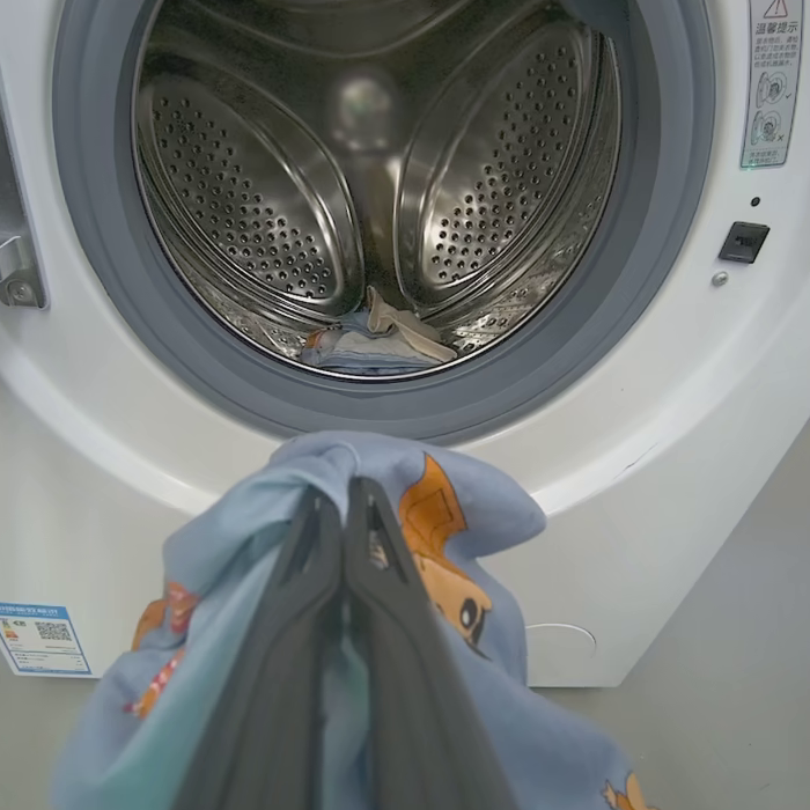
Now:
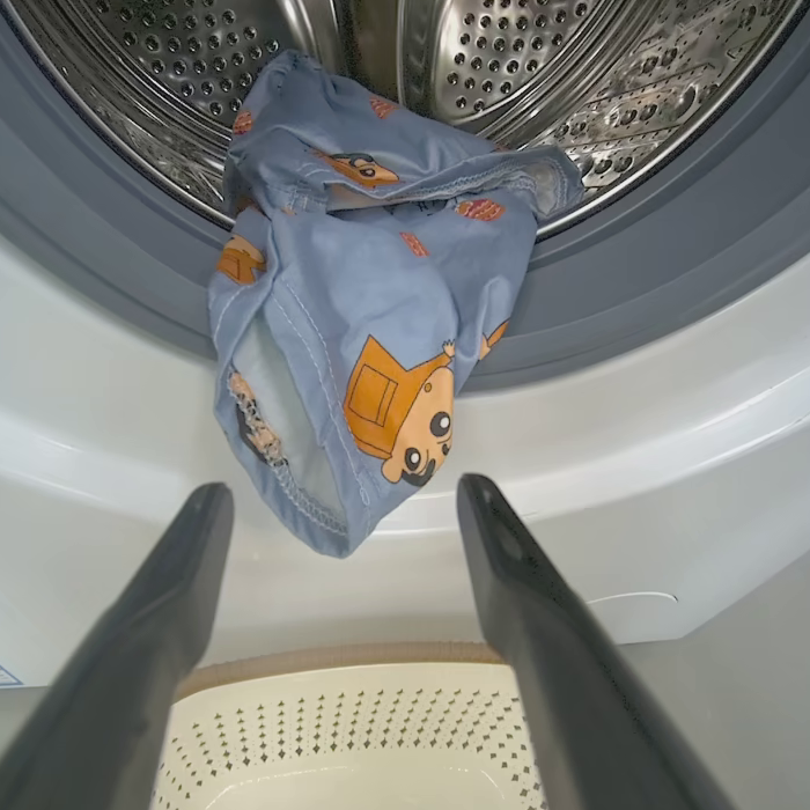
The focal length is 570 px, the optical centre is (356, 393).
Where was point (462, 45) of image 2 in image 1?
[440, 238]
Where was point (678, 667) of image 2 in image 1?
[620, 722]
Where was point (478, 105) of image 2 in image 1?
[455, 276]
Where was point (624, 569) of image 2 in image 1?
[540, 606]
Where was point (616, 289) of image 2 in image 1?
[483, 391]
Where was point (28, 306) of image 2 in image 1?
[158, 388]
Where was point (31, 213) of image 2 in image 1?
[170, 342]
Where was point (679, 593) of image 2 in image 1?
[600, 640]
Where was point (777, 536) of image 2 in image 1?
[656, 584]
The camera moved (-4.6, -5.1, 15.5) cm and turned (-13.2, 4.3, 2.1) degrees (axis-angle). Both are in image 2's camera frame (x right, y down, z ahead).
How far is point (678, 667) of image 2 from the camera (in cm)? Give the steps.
Match in image 1: (620, 722)
Lens distortion: small
With the camera's turn undone = (620, 722) rotated by (13.2, -4.3, -2.1) degrees = (556, 551)
Parallax in x = 556 - 678 = -122 px
Pixels from centre = 556 - 356 = 200 px
Depth = (focal length * move right - pixels from centre * move ahead) / parallax = (570 * (-4.6) - 200 * 15.5) / (-122) = (-2622 - 3100) / (-122) = -5722 / (-122) = 46.9 cm
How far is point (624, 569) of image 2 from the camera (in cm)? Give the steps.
Match in image 1: (540, 606)
Lens distortion: small
With the camera's turn undone = (540, 606) rotated by (13.2, -4.3, -2.1) degrees = (490, 458)
Parallax in x = 490 - 624 = -134 px
Pixels from centre = 490 - 356 = 134 px
Depth = (focal length * move right - pixels from centre * move ahead) / parallax = (570 * (-4.6) - 134 * 15.5) / (-134) = (-2622 - 2077) / (-134) = -4699 / (-134) = 35.1 cm
